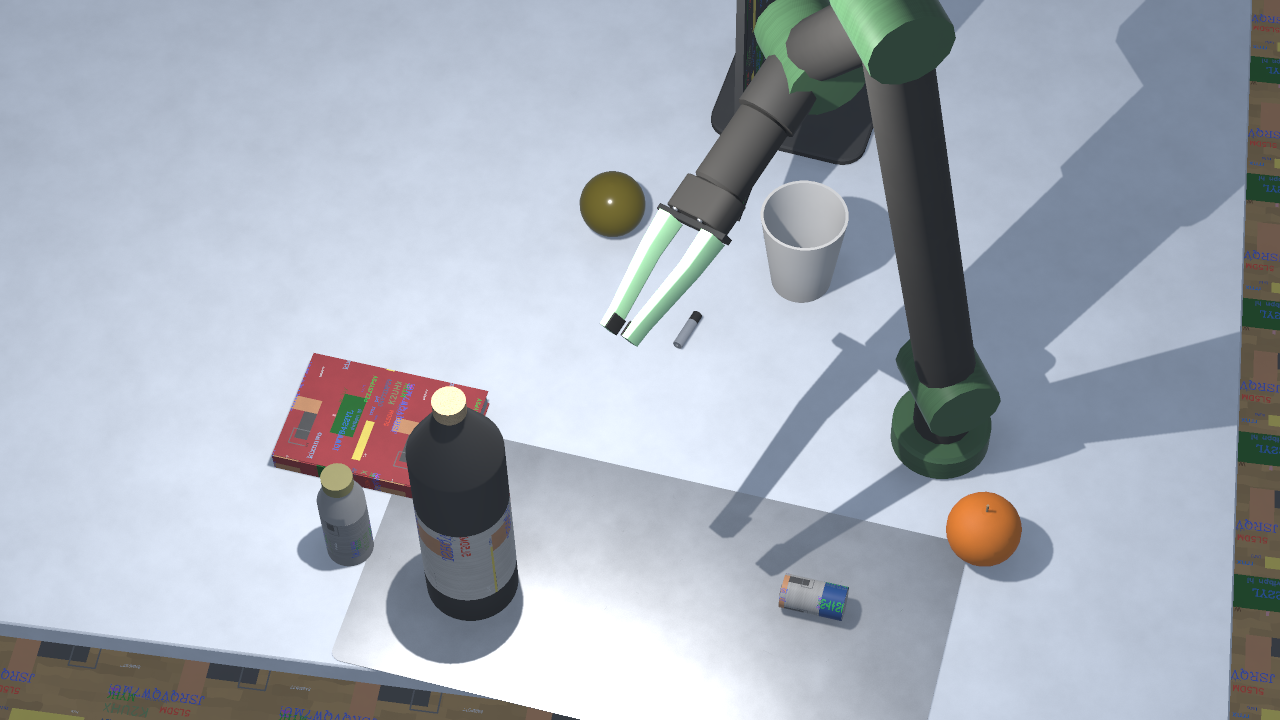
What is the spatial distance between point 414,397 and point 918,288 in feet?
1.83

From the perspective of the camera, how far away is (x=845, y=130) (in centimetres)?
287.4

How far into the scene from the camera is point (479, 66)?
294.5 cm

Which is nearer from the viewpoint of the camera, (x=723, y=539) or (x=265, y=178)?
(x=723, y=539)

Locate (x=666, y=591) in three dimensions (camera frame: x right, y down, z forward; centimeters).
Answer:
(2.5, 22.1, 256.9)

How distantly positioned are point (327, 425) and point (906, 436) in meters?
0.57

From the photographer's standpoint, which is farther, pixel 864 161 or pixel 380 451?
pixel 864 161

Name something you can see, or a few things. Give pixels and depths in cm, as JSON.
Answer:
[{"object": "cup", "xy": [803, 238], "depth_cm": 277.1}, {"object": "bottle", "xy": [344, 516], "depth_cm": 251.7}]

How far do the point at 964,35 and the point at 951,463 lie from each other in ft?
1.90

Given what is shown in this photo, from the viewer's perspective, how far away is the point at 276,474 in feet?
8.70

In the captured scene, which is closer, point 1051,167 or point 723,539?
point 723,539

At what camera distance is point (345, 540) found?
2550 mm

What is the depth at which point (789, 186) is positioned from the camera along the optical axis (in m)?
2.71

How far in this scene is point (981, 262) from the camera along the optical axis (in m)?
2.79

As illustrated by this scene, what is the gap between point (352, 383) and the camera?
2.68 m

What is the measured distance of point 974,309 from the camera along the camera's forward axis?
2.75 meters

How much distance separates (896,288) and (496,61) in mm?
523

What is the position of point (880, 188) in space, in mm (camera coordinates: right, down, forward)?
(253, -181, 2841)
